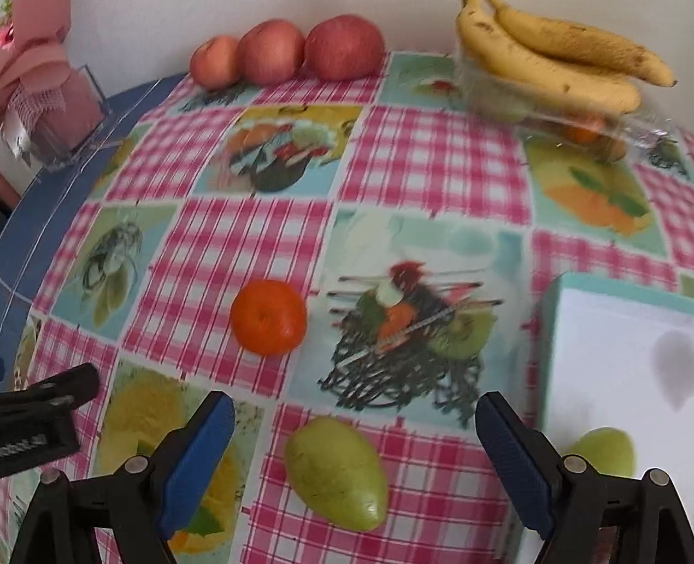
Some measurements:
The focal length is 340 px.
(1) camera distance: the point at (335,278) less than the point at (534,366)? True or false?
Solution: False
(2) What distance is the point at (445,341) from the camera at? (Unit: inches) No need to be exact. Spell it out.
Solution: Six inches
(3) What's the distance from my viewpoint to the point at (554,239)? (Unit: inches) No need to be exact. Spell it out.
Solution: Seven inches
